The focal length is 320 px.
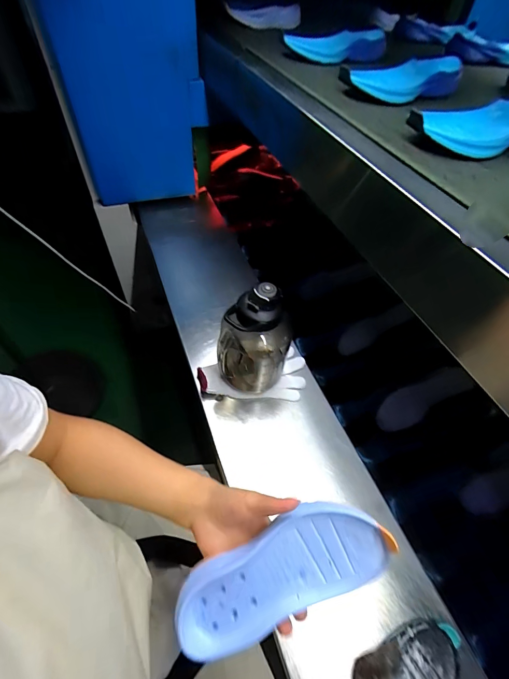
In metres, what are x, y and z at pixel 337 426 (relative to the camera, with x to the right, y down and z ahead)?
(0.160, 0.168, 0.623)

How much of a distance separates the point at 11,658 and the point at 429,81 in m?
0.829

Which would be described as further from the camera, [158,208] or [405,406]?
[158,208]

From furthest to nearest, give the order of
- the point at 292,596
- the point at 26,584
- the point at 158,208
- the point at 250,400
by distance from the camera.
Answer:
the point at 158,208 → the point at 250,400 → the point at 292,596 → the point at 26,584

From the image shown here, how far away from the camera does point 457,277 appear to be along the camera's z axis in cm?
55.9

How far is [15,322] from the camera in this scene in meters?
1.348

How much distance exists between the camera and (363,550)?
0.293 metres

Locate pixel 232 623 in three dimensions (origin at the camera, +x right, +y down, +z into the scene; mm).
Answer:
(-19, 253, 286)

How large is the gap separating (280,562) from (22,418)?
25.5cm

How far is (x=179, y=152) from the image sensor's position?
0.917 m

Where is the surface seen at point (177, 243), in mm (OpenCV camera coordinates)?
(-239, -297, 1002)

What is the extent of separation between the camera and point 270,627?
0.278 metres

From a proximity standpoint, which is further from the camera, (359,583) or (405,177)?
(405,177)

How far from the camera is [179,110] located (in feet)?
2.476

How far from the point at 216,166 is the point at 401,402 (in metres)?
1.270

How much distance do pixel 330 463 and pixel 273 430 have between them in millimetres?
118

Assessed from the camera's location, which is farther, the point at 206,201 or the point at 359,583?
the point at 206,201

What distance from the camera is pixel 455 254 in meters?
0.518

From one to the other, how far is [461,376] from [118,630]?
69.0 cm

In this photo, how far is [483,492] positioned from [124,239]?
1.174m

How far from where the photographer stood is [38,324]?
1379 mm

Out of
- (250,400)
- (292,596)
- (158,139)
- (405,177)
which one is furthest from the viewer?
(158,139)

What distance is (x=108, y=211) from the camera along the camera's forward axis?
1004 mm
